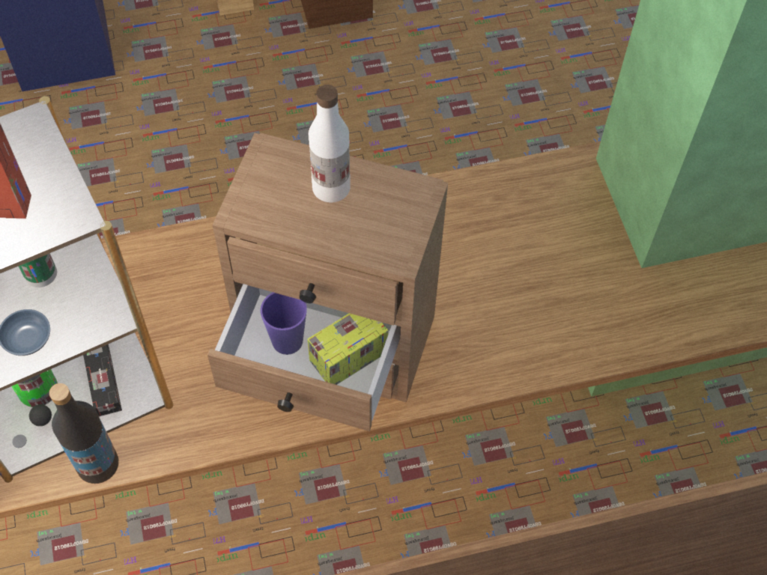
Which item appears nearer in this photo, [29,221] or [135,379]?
[29,221]

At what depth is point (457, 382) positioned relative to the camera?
2.177 meters

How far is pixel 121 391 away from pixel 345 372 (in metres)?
0.454

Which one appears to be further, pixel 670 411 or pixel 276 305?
pixel 670 411

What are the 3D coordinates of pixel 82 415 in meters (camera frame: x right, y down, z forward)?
(-0.487, 0.208, 1.892)

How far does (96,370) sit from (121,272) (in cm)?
46.1

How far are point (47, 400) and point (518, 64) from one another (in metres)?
1.799

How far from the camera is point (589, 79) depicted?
10.923ft

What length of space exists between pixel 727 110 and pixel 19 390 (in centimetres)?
130.3

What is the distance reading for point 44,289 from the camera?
191.5 cm

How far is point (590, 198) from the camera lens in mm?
2390

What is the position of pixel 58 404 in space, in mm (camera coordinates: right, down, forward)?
(-509, 184, 1833)

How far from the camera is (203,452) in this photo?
210.1 cm

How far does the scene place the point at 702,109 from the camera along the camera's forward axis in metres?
1.887

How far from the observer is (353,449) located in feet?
9.032

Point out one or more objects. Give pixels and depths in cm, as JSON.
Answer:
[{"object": "box", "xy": [102, 381], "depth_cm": 211.8}, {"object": "bottle", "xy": [329, 148], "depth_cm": 172.1}]

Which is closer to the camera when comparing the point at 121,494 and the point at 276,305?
the point at 276,305

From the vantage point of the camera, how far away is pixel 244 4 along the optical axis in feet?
11.206
